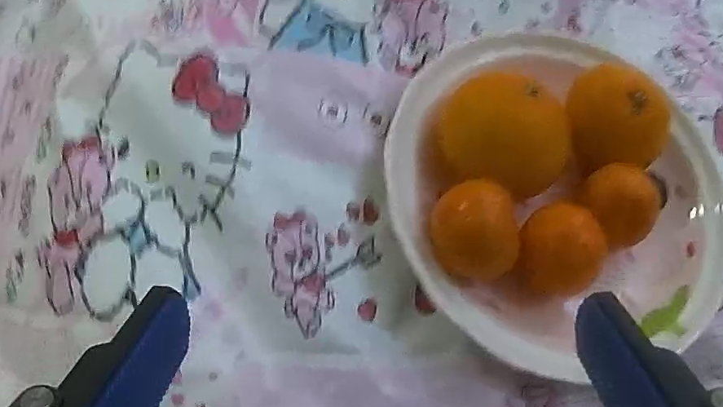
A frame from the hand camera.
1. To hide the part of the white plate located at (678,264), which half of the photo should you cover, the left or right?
right
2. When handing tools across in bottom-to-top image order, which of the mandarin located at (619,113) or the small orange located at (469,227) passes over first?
the small orange
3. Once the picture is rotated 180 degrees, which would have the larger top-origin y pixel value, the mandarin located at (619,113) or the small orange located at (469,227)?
the mandarin
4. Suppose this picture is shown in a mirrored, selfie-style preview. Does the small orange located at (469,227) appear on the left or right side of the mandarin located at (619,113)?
right
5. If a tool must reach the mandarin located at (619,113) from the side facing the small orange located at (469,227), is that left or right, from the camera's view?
left
